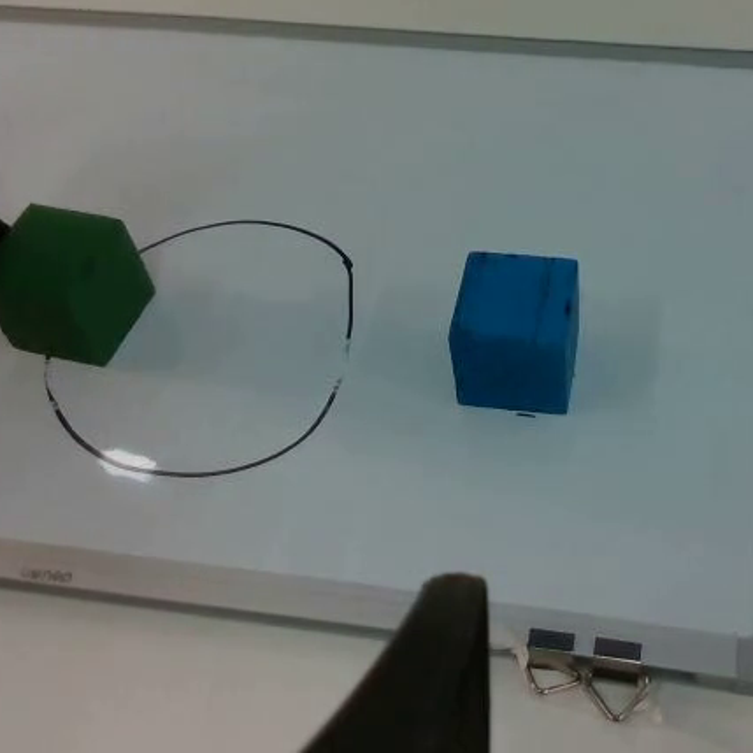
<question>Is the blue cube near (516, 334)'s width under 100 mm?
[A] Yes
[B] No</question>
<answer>A</answer>
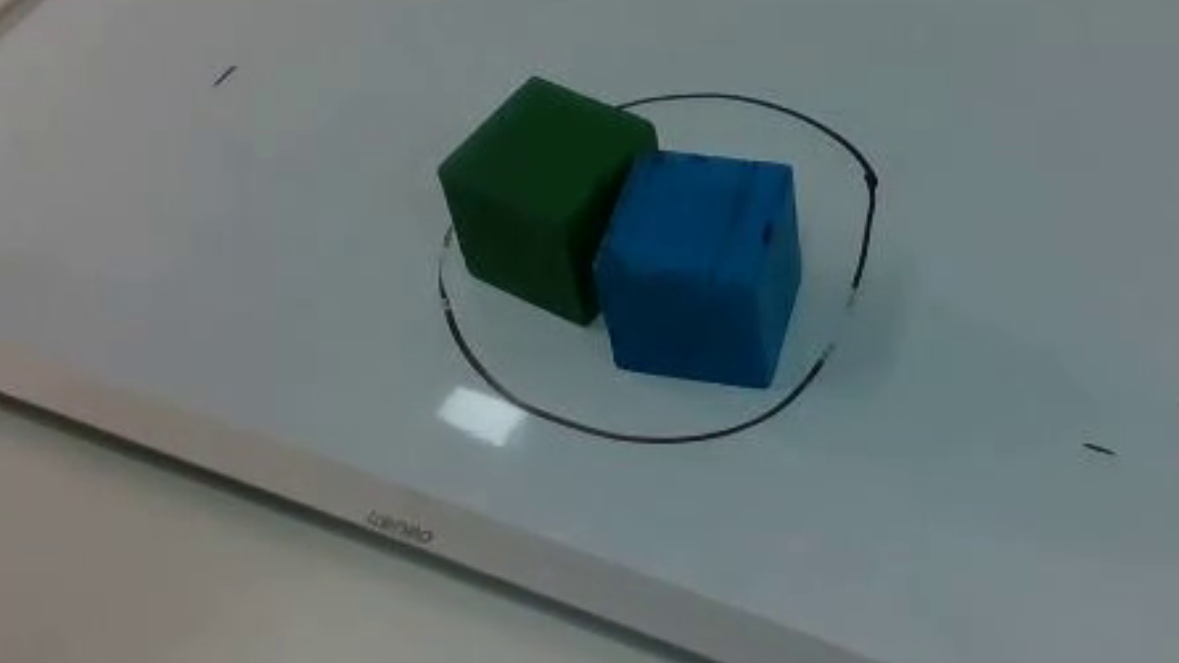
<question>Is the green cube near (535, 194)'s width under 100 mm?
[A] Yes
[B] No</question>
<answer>A</answer>
